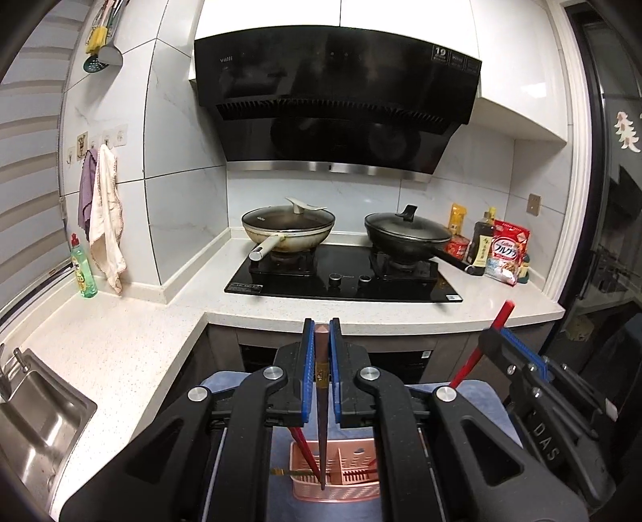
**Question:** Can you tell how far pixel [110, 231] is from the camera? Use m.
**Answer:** 0.484 m.

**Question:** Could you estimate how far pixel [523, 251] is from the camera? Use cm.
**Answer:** 77.6 cm.

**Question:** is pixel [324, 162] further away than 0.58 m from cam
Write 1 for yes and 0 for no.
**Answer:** 1

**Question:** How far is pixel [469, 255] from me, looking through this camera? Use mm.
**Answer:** 907 mm.

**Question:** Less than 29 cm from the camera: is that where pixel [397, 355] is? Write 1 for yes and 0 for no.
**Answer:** 0

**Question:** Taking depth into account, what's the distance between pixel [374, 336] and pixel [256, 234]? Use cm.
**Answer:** 46.2 cm.

